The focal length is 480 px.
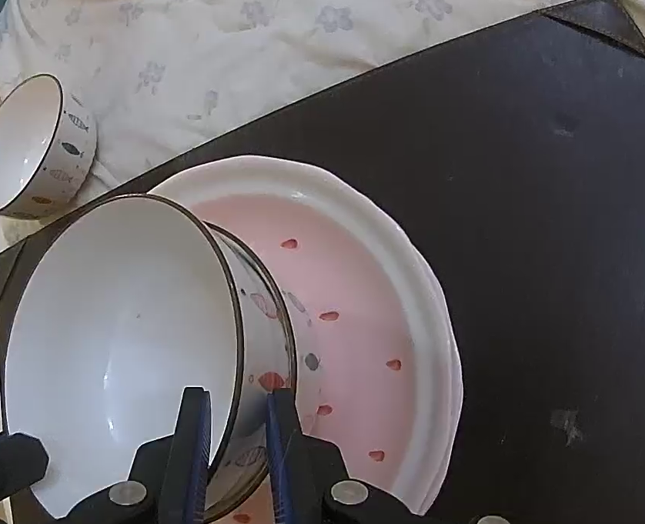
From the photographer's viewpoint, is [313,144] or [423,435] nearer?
[423,435]

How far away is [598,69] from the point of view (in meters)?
0.19

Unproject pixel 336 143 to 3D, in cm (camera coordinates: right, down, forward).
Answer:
(0.8, -5.9, 23.2)

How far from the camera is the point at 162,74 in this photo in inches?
11.60

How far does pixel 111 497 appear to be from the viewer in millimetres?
67

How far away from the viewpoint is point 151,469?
80 millimetres

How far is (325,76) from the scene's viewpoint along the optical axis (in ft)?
0.80

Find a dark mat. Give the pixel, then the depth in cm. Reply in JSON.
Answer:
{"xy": [602, 233], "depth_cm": 17.5}

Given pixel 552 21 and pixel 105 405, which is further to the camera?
pixel 552 21

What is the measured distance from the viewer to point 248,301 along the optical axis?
0.384 feet

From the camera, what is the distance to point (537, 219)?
18.7 cm

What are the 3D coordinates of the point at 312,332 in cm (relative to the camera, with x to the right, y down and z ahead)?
(-0.4, 2.9, 19.4)

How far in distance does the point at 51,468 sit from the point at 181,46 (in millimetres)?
275

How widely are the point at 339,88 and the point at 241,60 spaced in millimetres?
74

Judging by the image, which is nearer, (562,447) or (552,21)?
(562,447)

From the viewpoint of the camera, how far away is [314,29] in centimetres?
25.2

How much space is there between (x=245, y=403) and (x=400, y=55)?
195 millimetres

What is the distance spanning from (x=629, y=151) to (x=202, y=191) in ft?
0.64

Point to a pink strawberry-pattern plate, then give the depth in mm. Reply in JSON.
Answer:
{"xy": [363, 310], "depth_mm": 184}
